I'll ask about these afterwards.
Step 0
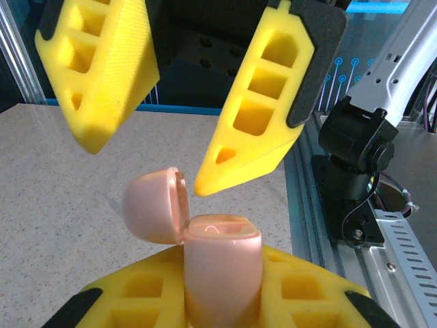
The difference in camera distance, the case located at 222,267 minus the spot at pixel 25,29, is -60.1 cm.
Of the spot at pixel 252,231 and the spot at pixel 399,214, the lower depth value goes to the spot at pixel 252,231.
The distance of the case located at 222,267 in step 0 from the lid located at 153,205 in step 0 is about 2.1 cm.
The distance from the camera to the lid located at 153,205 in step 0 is 6.3 cm.
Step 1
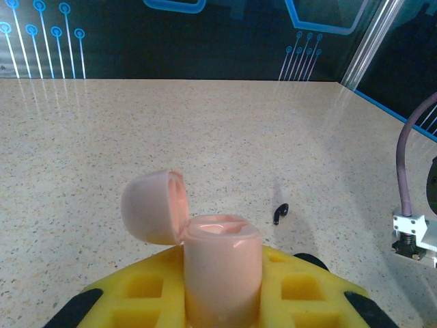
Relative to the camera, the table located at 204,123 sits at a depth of 49.0 cm.
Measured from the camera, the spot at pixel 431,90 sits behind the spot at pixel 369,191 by 25.7 cm.
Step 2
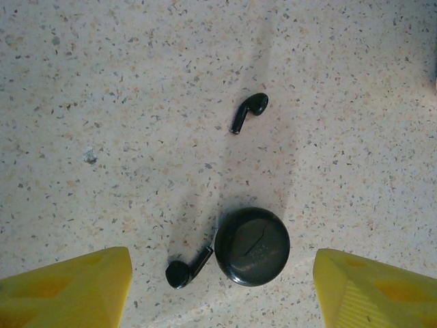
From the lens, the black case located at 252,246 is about 16.2 cm away.
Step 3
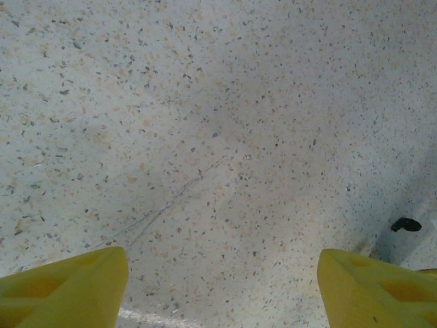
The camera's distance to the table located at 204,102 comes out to 17.8 cm.
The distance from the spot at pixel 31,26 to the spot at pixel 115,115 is 5.8 cm.
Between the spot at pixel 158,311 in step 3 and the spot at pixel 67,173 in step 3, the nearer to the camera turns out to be the spot at pixel 67,173 in step 3.
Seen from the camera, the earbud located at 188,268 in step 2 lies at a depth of 16.7 cm.
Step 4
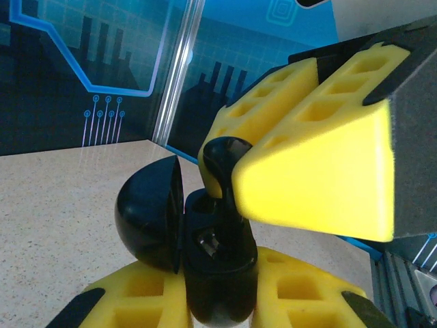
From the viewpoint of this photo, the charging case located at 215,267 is 6.3 cm away.
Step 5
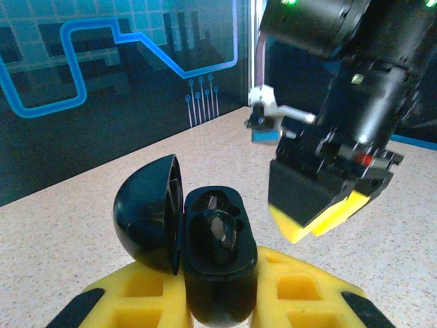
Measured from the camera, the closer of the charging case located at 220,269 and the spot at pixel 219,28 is the charging case located at 220,269.
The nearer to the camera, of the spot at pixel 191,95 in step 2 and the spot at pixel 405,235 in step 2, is the spot at pixel 191,95 in step 2.
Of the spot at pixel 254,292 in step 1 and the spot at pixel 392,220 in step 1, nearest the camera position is the spot at pixel 254,292 in step 1.
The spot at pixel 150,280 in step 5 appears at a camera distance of 6.6 cm.
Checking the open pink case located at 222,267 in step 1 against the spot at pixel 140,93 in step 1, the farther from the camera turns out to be the spot at pixel 140,93 in step 1.
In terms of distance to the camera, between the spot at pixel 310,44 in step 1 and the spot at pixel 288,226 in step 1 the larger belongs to the spot at pixel 310,44 in step 1.
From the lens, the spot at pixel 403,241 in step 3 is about 30.4 cm away.
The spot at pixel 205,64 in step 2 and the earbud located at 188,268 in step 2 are 13.3 cm apart.
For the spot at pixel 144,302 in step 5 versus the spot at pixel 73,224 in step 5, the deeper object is the spot at pixel 73,224 in step 5.
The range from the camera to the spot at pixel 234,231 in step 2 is 16.1 cm.
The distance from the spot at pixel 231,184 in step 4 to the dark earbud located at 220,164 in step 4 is 0.6 cm.
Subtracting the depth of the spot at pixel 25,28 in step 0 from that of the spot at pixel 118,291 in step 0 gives -59.5 cm.
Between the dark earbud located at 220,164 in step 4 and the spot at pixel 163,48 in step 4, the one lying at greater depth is the spot at pixel 163,48 in step 4.
